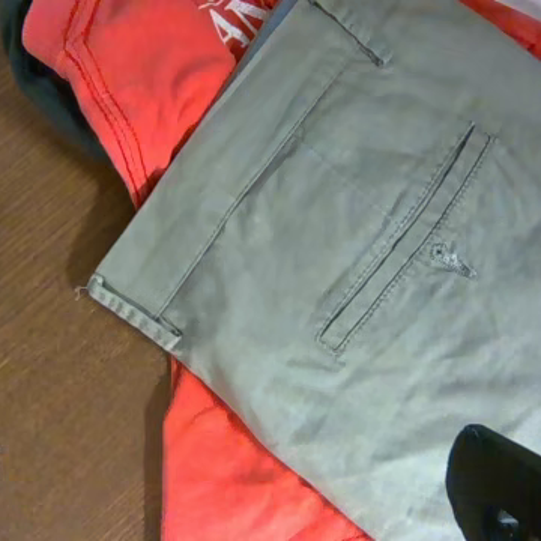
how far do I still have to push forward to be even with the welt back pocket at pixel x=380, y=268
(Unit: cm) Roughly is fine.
14 cm
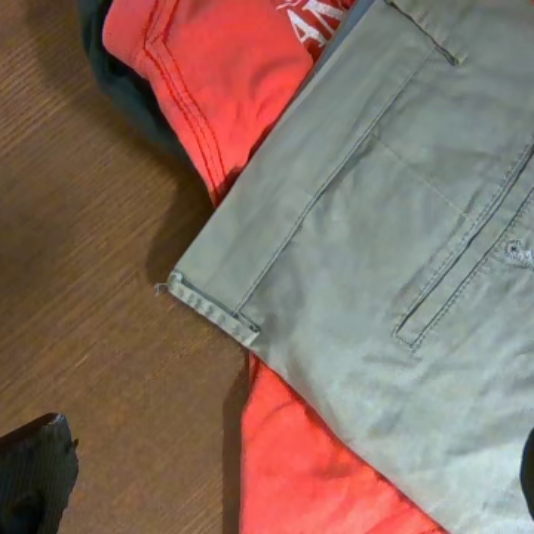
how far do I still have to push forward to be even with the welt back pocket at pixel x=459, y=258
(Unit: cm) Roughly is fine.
15 cm
